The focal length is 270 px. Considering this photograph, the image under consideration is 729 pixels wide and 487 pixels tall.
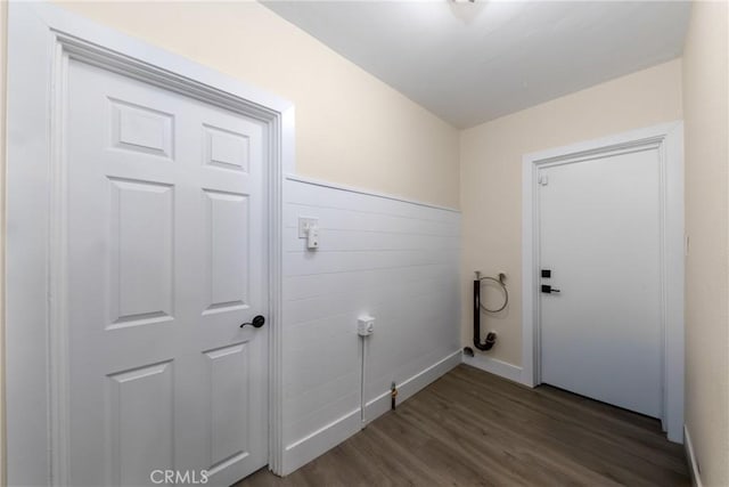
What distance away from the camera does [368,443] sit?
176 cm

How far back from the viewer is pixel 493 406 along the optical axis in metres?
2.16

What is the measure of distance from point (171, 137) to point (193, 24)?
0.53 meters

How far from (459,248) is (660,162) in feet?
5.29

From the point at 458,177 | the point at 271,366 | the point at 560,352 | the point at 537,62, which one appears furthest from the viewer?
the point at 458,177

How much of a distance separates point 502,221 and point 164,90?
2722 millimetres

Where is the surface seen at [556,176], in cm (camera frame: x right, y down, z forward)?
(170, -60, 241)

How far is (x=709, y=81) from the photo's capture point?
114 cm

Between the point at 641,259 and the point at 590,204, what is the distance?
0.53 metres

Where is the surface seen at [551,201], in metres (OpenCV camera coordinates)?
(1.68, -0.38, 2.44)

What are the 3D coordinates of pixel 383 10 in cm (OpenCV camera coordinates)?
(10, -127, 149)

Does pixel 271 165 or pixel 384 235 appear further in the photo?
pixel 384 235

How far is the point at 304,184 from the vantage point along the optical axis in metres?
1.59

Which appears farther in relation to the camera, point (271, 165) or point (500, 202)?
point (500, 202)

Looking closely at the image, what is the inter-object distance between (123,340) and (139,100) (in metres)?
1.01

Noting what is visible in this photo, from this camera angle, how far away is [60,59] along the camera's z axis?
0.99m

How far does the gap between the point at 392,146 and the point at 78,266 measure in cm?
197

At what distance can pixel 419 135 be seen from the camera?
2486 millimetres

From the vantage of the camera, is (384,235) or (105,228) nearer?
(105,228)

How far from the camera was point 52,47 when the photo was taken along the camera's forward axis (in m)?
0.95

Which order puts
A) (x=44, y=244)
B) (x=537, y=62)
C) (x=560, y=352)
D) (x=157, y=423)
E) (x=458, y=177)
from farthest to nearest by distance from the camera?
1. (x=458, y=177)
2. (x=560, y=352)
3. (x=537, y=62)
4. (x=157, y=423)
5. (x=44, y=244)

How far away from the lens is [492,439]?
5.87ft

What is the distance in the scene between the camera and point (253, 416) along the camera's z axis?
4.95 feet
